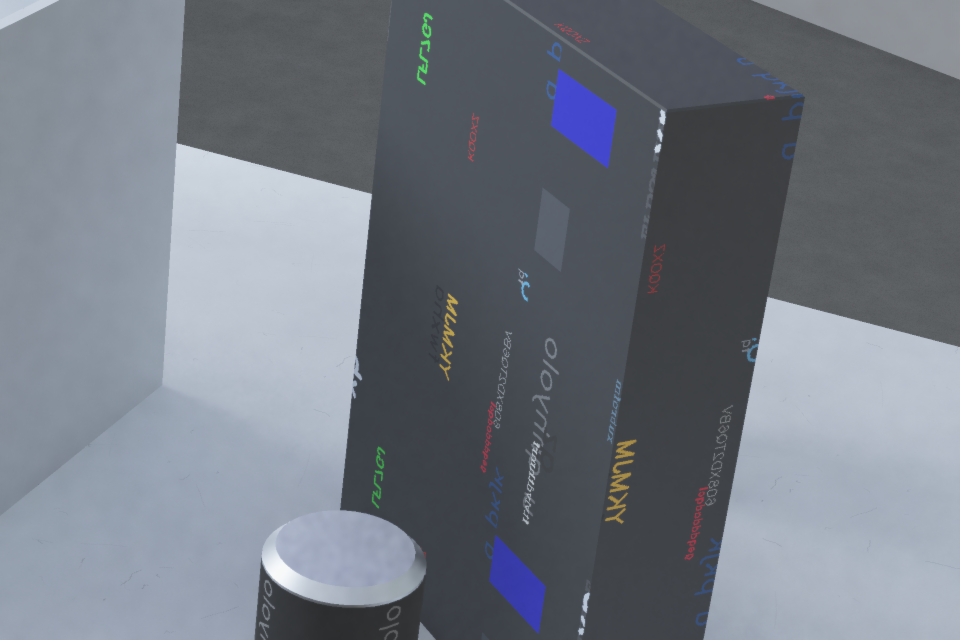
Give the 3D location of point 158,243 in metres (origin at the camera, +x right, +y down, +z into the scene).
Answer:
(-0.145, -0.034, 1.070)

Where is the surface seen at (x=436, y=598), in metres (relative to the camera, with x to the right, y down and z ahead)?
(-0.017, 0.111, 0.948)

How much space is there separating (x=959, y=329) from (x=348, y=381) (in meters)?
1.947

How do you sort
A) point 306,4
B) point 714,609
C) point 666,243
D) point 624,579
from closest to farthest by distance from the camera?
1. point 666,243
2. point 624,579
3. point 714,609
4. point 306,4

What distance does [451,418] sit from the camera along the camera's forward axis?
3.006ft

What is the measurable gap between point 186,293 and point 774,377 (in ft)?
0.982

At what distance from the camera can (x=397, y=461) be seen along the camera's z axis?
0.962 meters

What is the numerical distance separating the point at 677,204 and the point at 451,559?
8.47 inches

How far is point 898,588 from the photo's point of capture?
3.375 ft

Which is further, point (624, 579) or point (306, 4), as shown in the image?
point (306, 4)

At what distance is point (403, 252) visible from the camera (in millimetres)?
932

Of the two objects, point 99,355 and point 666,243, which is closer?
point 666,243

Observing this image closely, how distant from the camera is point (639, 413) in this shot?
2.674 feet

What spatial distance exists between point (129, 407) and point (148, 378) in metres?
0.018

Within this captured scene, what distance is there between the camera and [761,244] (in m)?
0.807

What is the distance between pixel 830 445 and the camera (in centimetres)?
113.6

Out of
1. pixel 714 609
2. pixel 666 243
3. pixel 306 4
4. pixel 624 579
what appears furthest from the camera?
pixel 306 4

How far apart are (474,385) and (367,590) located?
0.169m

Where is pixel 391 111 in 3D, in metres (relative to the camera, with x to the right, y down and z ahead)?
(-0.034, -0.081, 0.925)

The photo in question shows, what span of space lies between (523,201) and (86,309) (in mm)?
258

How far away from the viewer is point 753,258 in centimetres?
80.8

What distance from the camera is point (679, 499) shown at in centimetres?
84.4

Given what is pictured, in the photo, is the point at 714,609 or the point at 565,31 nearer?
the point at 565,31
